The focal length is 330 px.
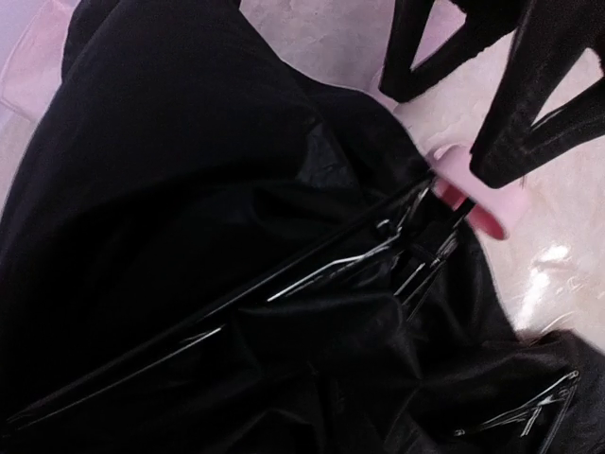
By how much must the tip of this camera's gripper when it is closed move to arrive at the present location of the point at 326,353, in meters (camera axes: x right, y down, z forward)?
(0.009, 0.005, 0.047)

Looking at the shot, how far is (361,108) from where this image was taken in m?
0.186

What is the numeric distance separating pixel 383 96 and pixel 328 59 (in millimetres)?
52

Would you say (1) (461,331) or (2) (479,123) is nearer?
(1) (461,331)

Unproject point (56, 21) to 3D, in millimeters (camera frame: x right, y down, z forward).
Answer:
(-320, -267, 289)

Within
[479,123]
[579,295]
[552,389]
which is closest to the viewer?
[552,389]

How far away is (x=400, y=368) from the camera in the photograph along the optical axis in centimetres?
14.0

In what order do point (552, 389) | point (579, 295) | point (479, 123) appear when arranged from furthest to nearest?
point (479, 123) > point (579, 295) > point (552, 389)

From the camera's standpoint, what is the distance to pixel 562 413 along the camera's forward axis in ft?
0.414

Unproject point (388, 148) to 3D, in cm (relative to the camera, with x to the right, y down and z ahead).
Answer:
(4.8, -4.5, 18.0)

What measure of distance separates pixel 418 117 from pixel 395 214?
83mm

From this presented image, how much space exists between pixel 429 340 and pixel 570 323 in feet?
0.317

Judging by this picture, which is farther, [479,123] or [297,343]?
[479,123]

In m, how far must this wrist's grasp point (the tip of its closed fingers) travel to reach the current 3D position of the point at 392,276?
0.074

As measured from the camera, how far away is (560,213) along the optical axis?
0.170 meters

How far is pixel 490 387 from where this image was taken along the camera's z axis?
14.0 cm

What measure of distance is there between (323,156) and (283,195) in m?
0.029

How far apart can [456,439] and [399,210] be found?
0.124 meters

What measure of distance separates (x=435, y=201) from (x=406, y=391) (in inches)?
3.69

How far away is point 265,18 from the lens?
0.804ft

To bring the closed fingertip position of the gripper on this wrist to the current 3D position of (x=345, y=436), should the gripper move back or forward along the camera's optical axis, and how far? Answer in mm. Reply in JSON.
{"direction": "back", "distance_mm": 31}

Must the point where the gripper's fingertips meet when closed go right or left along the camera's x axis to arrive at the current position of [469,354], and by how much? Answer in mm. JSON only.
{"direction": "right", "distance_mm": 83}

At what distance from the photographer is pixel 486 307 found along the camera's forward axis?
0.518ft

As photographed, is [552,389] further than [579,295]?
No

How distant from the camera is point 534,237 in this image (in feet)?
0.554

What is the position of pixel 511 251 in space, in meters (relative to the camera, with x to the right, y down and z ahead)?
(0.122, 0.014, 0.169)

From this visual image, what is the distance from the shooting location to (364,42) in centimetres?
22.3
